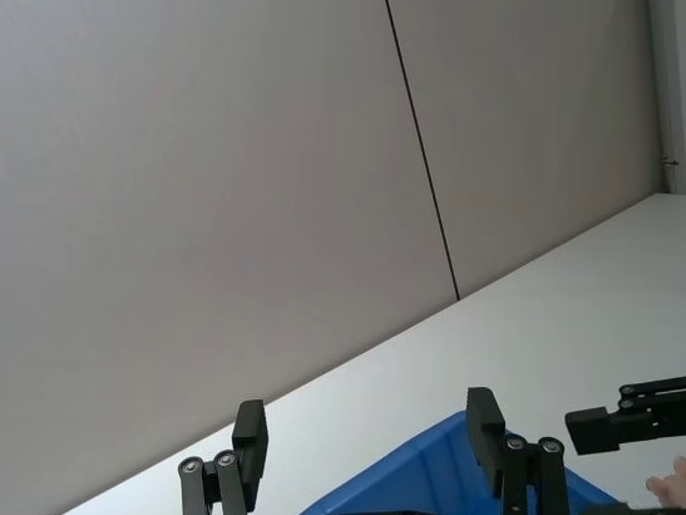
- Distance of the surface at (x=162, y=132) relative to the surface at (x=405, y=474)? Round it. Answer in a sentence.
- The estimated distance from the surface at (x=162, y=132) to the surface at (x=405, y=474) is 14 in.
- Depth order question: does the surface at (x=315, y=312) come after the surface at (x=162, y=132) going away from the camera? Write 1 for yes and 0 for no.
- 1
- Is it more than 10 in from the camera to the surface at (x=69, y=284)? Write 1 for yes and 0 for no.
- 1
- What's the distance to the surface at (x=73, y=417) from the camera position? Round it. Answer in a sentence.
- The distance between the lens and the surface at (x=73, y=417) is 18 in.
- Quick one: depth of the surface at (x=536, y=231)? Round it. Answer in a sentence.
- The distance from the camera to the surface at (x=536, y=231) is 28 in.
